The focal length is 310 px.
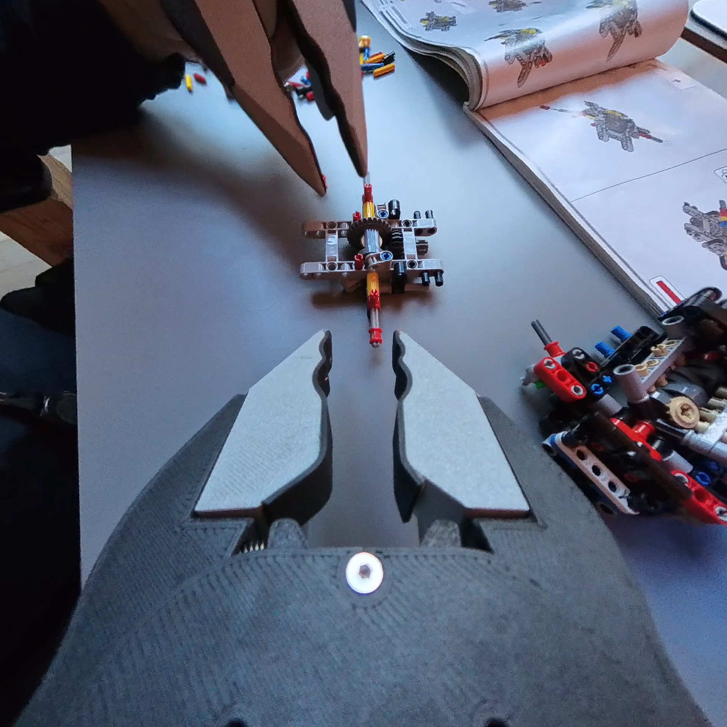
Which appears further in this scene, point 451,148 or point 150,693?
point 451,148

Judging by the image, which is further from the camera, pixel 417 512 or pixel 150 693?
pixel 417 512

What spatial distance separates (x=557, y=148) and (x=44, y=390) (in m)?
0.422

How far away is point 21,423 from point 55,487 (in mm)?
48

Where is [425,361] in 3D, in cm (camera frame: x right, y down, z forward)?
(2.2, -0.1, 11.1)

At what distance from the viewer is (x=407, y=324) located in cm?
18.6

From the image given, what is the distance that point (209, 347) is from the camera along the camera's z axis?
0.605 ft

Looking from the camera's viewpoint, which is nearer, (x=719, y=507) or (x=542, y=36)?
(x=719, y=507)

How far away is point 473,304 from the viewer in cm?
18.9

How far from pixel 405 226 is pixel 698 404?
0.553ft

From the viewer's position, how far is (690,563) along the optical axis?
132mm

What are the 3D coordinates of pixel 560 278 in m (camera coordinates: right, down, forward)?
(0.126, -0.054, 0.194)

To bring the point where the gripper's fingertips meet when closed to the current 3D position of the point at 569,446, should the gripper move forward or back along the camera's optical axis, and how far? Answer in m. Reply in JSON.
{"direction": "back", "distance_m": 0.019}

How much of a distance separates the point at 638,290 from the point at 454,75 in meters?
0.267

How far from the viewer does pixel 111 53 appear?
22.9cm

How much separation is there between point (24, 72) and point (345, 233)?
27.7cm

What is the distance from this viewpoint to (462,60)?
0.250 meters

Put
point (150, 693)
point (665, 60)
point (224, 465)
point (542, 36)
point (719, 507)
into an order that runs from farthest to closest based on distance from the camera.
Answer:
point (665, 60) → point (542, 36) → point (719, 507) → point (224, 465) → point (150, 693)

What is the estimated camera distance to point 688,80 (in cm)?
26.4

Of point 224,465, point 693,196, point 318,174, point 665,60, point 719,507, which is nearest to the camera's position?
point 224,465

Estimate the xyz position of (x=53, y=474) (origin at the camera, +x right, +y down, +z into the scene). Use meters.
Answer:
(-0.210, 0.075, 0.207)

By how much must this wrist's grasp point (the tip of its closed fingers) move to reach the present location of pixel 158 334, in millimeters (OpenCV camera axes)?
(-127, -4, 37)

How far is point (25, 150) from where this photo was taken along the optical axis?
0.274 meters

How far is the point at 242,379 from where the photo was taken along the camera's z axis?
17.5cm

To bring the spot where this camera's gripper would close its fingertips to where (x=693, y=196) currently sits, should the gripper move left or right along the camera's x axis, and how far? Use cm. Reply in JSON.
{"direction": "right", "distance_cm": 22.9}

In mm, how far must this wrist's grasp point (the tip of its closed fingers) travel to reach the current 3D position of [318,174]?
102

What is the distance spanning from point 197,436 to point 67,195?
1.175 m
